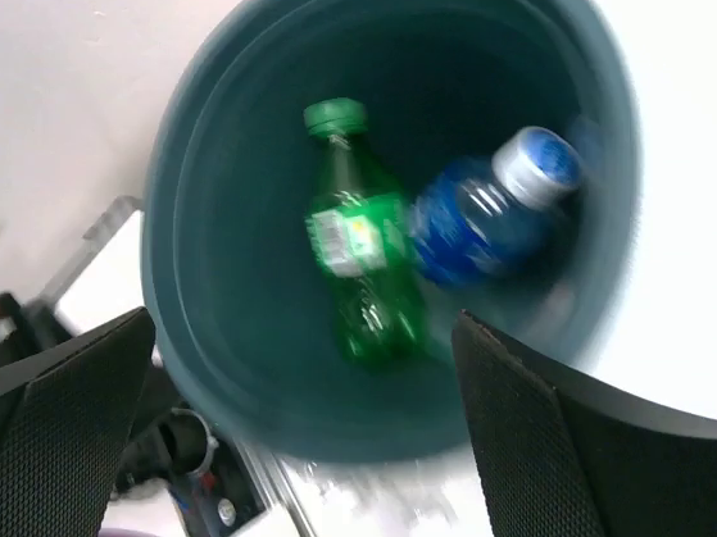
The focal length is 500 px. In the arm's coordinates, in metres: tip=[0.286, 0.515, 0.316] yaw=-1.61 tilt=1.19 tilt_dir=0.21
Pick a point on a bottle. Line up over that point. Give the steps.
Bottle: pixel (357, 231)
Where the gripper would land: (508, 361)
Error right in the picture ≈ -0.044 m
Error up in the picture ≈ 0.067 m
Picture right, in the arm's axes = (cos(yaw), sin(yaw)) = (cos(-1.61), sin(-1.61)) = (-0.039, -0.999)
Picture up, in the arm's axes = (-sin(yaw), cos(yaw)) = (0.999, -0.039)
Move = error right * picture right + error up * picture up = -0.044 * (-0.039, -0.999) + 0.067 * (0.999, -0.039) = (0.069, 0.041) m
Target = tip + move = (0.286, 0.515) + (0.069, 0.041) = (0.355, 0.556) m
Length of the move = sqrt(0.069^2 + 0.041^2) = 0.080 m
Lined up before moving (within 0.02 m)? 0.080 >= 0.02, so no
